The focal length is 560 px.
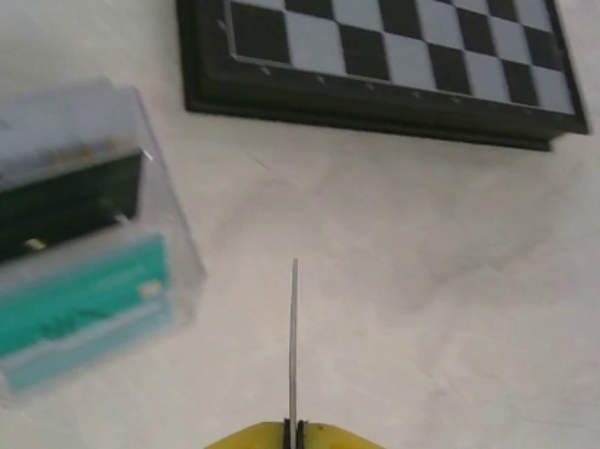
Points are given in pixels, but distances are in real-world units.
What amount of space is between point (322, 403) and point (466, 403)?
11.9cm

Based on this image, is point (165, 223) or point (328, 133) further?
point (328, 133)

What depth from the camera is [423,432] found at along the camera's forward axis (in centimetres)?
37.2

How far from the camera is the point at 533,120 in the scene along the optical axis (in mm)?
463

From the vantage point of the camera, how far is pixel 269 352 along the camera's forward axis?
33.6cm

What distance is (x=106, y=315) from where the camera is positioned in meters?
0.271

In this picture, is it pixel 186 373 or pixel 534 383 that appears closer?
pixel 186 373

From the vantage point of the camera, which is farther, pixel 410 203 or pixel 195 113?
pixel 410 203

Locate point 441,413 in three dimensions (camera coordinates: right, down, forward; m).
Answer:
(0.098, 0.131, 0.384)

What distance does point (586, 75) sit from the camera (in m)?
0.604

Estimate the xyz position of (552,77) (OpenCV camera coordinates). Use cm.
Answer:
(21.9, -12.7, 49.4)

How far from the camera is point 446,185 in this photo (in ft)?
1.478

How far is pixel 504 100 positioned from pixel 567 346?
210 millimetres

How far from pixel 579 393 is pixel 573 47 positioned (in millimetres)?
365

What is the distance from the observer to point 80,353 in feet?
0.892

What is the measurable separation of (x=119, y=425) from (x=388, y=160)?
0.263 m

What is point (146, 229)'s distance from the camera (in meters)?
0.314
